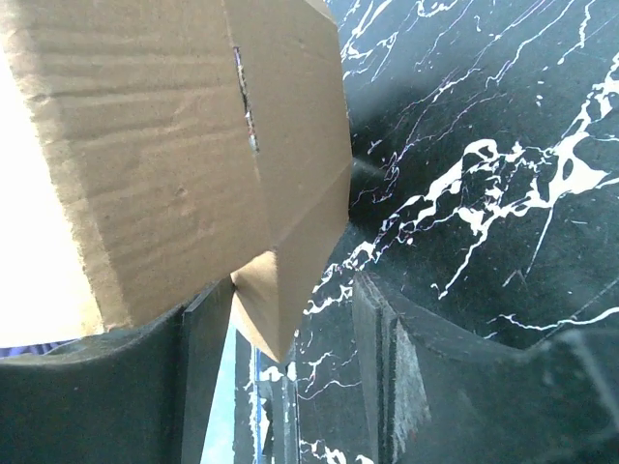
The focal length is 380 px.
Tell me the distance from the camera to the surface at <489, 282>. Approx. 0.188 m.
Tell me the distance from the camera to the surface at <551, 214>. Approx. 0.170 m.
Tell me the distance from the camera to the surface at <341, 356>. Approx. 0.272 m.
Tell me the distance from the camera to the surface at <220, 400>. Approx. 0.443 m.
Tell me the distance from the camera to the surface at <572, 40>. Approx. 0.179 m.
Tell me the distance from the camera to the surface at <406, 221>. Approx. 0.246 m.
